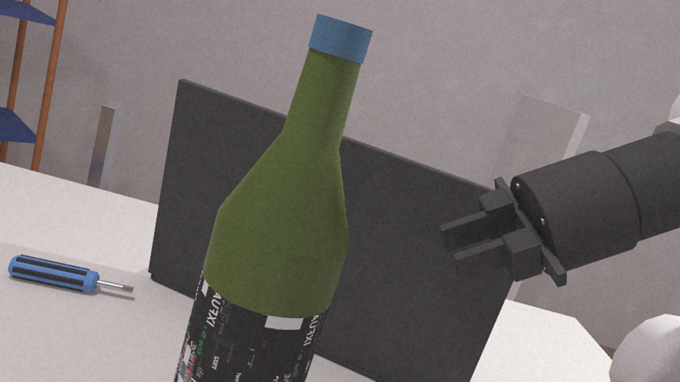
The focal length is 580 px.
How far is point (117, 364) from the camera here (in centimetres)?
46.3

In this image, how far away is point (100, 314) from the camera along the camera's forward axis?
1.706ft

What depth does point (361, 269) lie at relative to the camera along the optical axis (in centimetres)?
52.1

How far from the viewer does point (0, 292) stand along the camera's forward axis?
1.665ft

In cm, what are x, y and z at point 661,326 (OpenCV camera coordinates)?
(28.3, 11.9, 51.2)

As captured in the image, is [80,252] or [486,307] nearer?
[486,307]

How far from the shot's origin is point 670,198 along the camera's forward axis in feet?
1.123

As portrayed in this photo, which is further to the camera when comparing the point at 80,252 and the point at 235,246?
the point at 80,252

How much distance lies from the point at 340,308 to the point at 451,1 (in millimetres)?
2415

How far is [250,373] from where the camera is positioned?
308 millimetres

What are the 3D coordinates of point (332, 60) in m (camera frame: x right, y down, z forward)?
(-0.004, -0.065, 0.289)

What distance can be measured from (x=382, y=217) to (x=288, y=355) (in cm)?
21.0

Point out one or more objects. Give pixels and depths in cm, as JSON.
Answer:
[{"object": "bottle", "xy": [281, 233], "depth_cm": 29.1}, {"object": "screwdriver", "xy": [60, 274], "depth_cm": 53.4}]

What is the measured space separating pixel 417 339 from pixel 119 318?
0.879ft

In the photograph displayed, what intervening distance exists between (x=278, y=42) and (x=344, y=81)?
2.565 m

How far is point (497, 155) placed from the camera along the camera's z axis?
112.50 inches

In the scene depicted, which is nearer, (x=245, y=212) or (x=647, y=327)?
(x=245, y=212)

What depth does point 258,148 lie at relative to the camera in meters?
0.521
